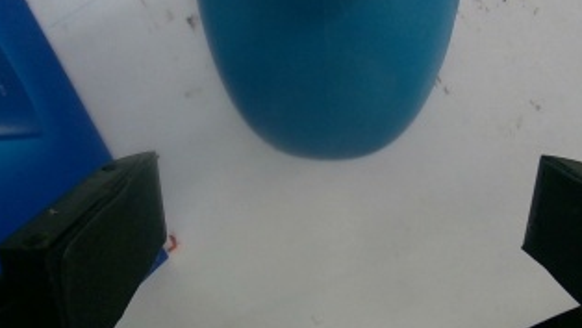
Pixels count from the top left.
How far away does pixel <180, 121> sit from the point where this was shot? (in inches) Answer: 10
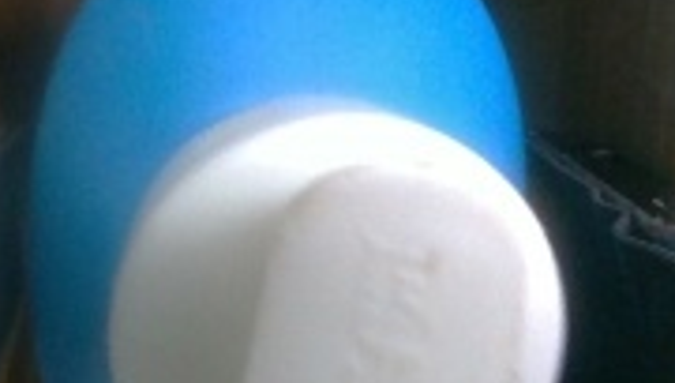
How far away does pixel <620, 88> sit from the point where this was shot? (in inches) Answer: 4
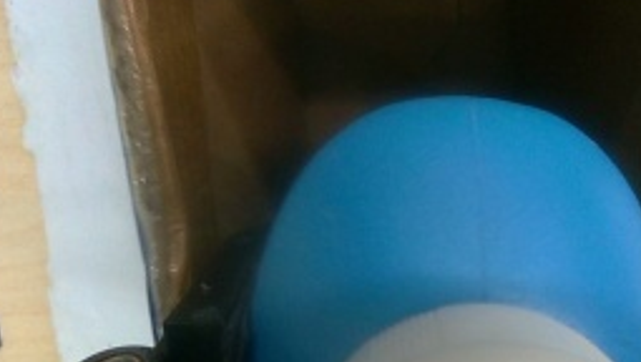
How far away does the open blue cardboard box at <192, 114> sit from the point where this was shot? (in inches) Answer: 4
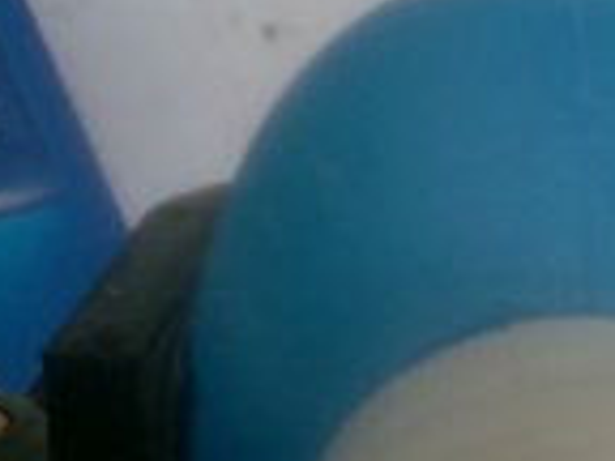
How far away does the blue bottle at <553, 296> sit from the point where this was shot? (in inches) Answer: 3
